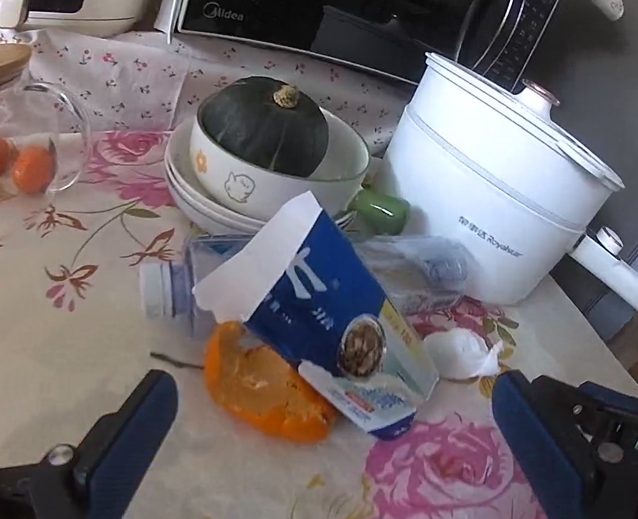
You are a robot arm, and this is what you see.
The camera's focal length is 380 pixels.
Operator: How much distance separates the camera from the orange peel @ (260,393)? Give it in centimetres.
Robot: About 18.2 centimetres.
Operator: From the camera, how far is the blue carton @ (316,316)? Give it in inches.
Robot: About 5.7 inches.
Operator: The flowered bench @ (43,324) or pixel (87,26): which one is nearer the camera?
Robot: The flowered bench @ (43,324).
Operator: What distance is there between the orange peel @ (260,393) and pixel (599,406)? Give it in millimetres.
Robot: About 169 millimetres.
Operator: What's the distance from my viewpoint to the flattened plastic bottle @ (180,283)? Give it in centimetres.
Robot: About 19.1 centimetres.
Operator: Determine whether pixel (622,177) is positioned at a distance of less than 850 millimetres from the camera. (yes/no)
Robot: Yes.
